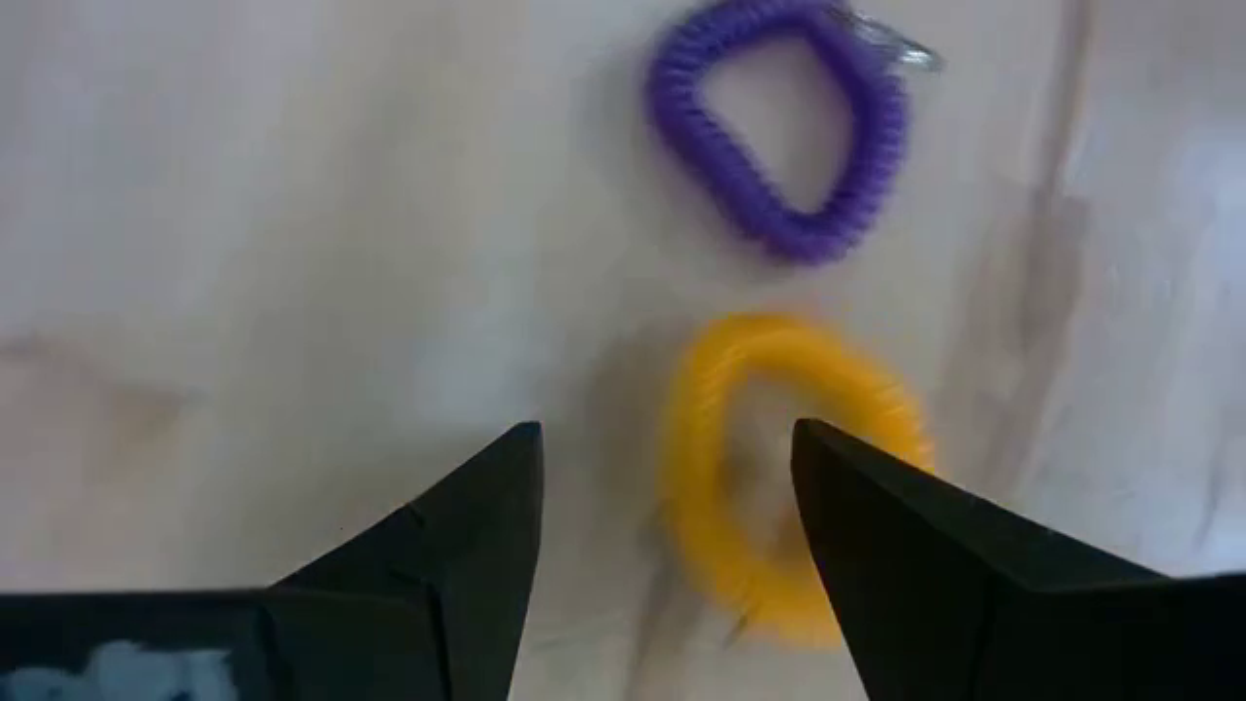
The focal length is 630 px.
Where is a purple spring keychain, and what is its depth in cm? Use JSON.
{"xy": [859, 45], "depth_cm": 11.9}
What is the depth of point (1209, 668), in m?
0.04
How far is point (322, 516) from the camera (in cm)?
11.3
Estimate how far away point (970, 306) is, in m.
0.12
